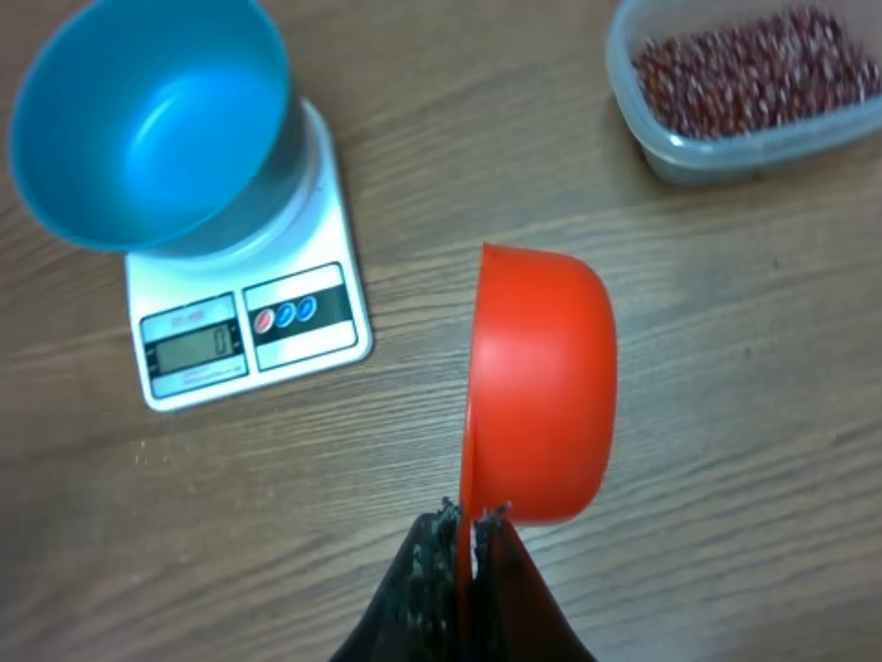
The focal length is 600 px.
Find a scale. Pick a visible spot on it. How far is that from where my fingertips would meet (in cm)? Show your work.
Where the fingertips would meet: at (477, 547), depth ≈ 9.5 cm
Scale: at (248, 313), depth ≈ 38.2 cm
Ahead = object depth - fingertip depth = 38.2 - 9.5 = 28.7 cm
Right of the fingertips ≈ -14.7 cm
Down from the fingertips ≈ -4.4 cm
Total distance = √(ahead² + right² + down²) = √(28.7² + (-14.7)² + (-4.4)²) = 32.5 cm
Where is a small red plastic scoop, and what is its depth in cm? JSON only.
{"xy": [542, 379], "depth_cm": 11.2}
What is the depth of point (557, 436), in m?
0.113
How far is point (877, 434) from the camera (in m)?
0.332
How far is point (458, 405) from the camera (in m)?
0.371
